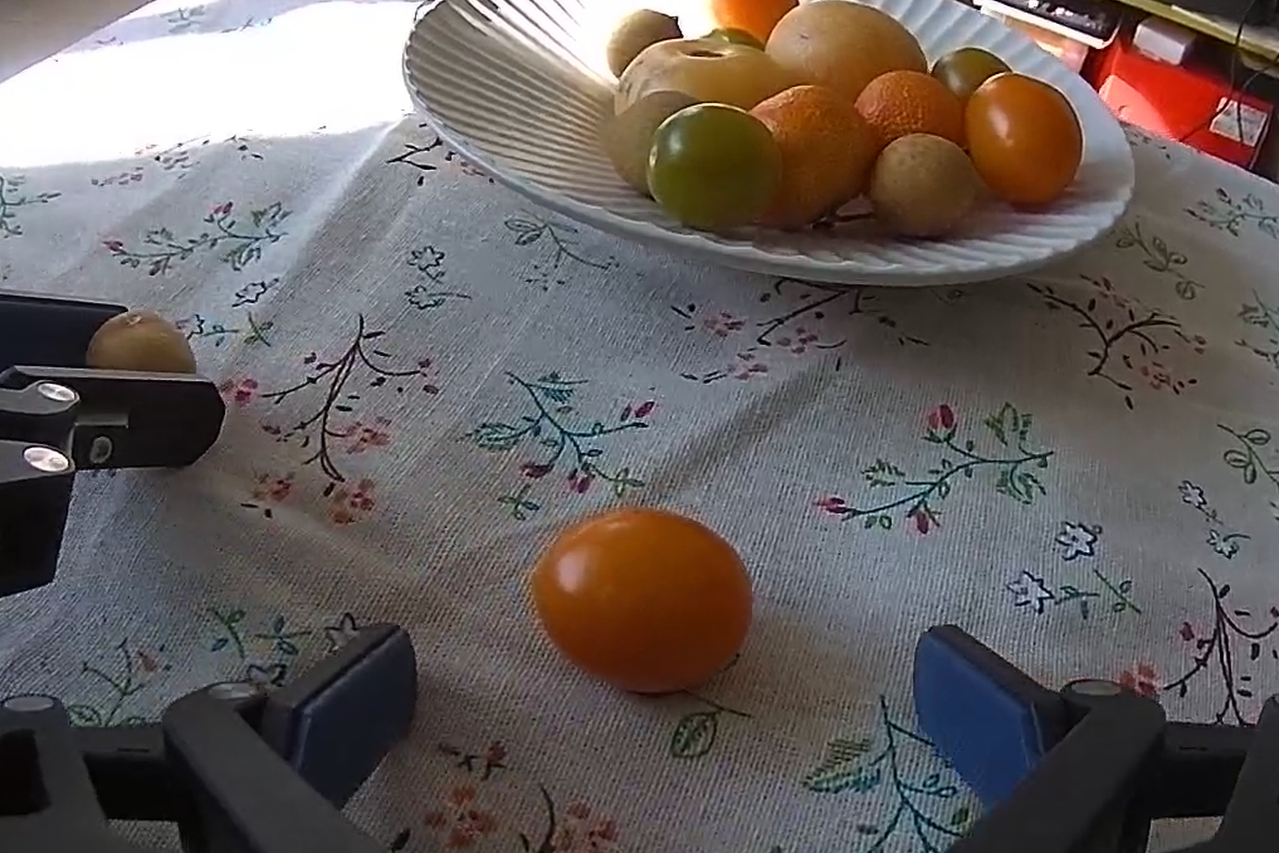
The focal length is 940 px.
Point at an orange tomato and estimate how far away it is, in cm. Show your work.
Position in the image: (640, 594)
Edges: (547, 548), (739, 644)
Span in pixels = √((739 - 547)² + (644 - 548)²) = 215 px
Physical span ≈ 3.5 cm
Depth = focal length × physical span / span in pixels = 940 × 3.5 / 215 = 15.3 cm
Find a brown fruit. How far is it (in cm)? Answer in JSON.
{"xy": [137, 339], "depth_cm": 16.4}
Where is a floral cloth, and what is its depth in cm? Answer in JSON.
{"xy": [1226, 458], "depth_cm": 20.5}
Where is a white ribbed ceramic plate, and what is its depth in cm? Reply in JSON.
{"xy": [507, 72], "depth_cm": 25.5}
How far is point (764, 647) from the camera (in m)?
0.161
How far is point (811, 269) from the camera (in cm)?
17.7
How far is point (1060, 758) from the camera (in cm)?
7.6
